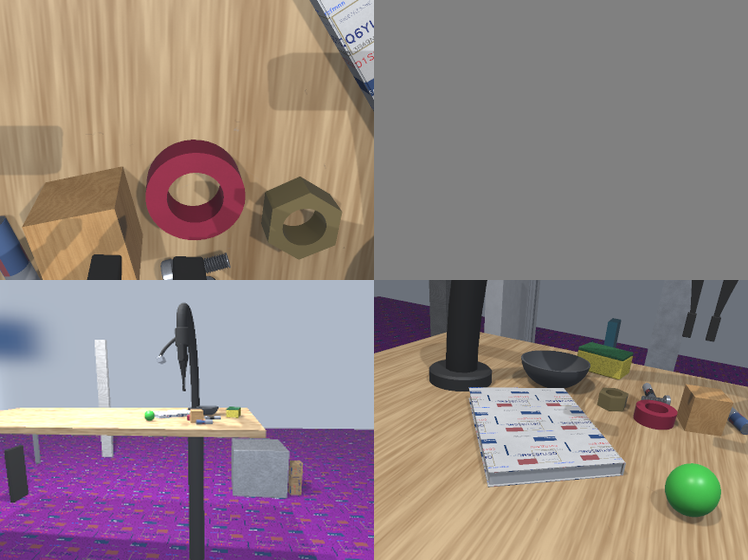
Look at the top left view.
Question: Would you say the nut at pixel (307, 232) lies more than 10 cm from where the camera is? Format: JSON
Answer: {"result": true}

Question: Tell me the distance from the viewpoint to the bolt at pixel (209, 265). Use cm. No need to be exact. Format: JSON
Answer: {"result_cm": 28}

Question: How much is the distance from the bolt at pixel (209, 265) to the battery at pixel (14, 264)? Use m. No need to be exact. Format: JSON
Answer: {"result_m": 0.12}

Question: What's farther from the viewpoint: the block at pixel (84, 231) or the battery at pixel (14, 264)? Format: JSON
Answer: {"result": "battery"}

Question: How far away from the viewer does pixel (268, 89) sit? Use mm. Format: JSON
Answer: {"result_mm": 254}

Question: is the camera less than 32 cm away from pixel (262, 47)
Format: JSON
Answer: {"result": true}

